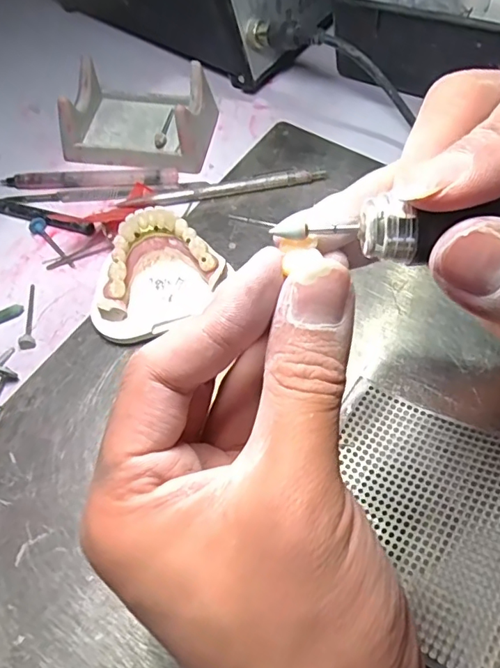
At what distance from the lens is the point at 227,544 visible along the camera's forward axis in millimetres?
114

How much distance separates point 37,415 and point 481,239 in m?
0.235

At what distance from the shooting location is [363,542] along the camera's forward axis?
0.115 metres

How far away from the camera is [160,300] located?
289 millimetres

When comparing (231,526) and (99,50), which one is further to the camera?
(99,50)

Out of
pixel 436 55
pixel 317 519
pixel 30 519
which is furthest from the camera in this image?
pixel 436 55

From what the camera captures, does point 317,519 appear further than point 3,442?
No

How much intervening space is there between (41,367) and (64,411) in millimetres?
31

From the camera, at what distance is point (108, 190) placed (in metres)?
0.347

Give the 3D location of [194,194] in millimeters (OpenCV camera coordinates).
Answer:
(-36, -91, 333)

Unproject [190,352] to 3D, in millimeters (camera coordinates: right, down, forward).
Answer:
(-15, 5, 126)

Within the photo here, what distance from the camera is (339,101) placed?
382 mm

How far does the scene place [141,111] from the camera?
1.224ft

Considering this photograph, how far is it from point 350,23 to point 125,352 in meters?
0.270

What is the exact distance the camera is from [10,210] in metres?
0.335

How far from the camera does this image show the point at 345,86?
0.389 meters

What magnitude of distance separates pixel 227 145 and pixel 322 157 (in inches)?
2.67

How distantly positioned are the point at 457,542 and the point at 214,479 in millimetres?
127

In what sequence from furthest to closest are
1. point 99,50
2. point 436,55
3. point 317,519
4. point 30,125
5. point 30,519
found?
point 99,50, point 30,125, point 436,55, point 30,519, point 317,519

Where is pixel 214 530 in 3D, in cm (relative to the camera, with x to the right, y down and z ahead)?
(-0.8, 4.5, 11.8)

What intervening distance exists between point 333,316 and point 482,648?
130 mm

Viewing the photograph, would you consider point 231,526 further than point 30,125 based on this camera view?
No

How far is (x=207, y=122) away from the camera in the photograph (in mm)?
352
